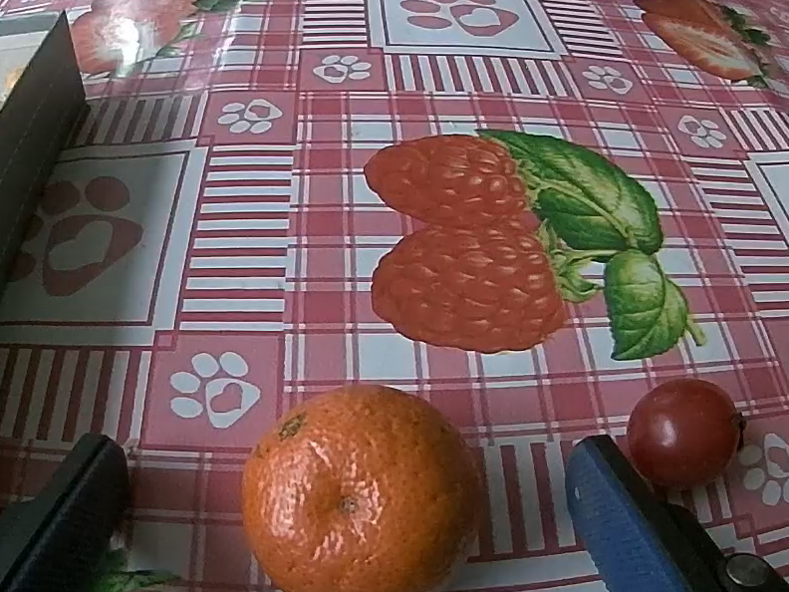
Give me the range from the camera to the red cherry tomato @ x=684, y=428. Approximately 4.1 in.
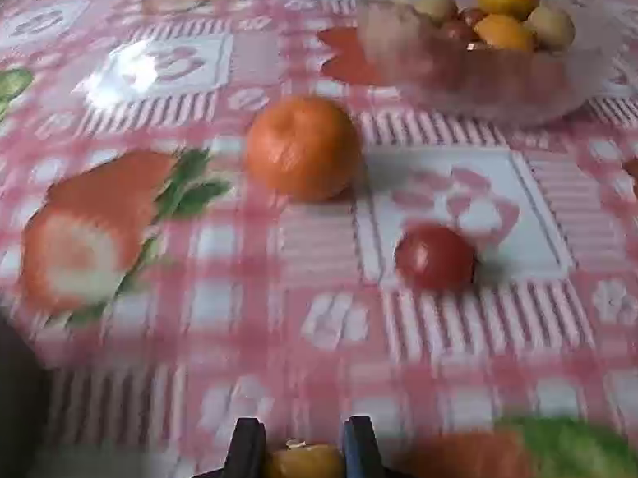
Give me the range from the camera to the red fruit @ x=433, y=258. Approximately 5.8 in.
